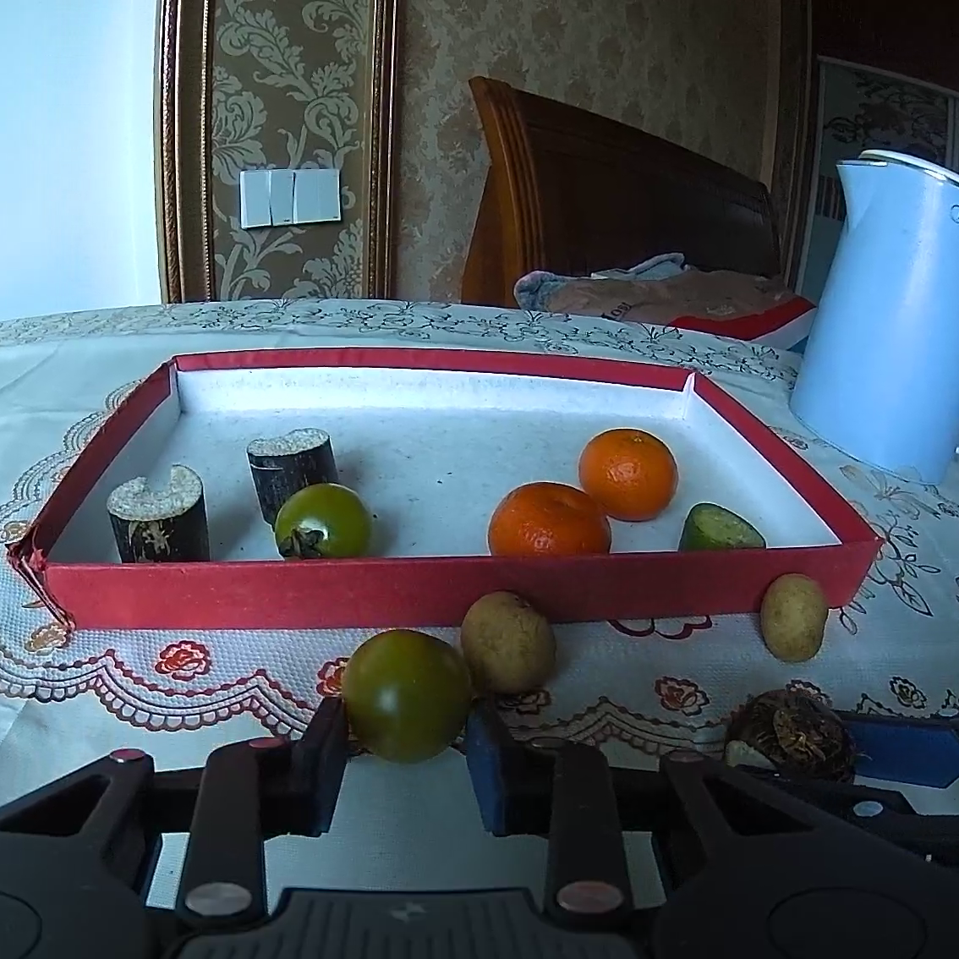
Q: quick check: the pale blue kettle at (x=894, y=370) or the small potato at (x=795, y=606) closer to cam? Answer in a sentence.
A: Of the pale blue kettle at (x=894, y=370) and the small potato at (x=795, y=606), the one in front from the camera's view is the small potato.
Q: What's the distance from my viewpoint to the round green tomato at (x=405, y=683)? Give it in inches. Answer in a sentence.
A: The distance between the lens and the round green tomato at (x=405, y=683) is 5.7 in.
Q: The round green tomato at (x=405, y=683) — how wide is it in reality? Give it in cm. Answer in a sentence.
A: The breadth of the round green tomato at (x=405, y=683) is about 3.1 cm.
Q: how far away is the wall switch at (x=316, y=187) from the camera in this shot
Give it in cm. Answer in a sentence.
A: The z-distance from the camera to the wall switch at (x=316, y=187) is 84.6 cm.
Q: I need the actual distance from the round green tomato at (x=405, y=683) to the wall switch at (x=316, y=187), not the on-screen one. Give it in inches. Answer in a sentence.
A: The actual distance between the round green tomato at (x=405, y=683) and the wall switch at (x=316, y=187) is close to 36.8 in.
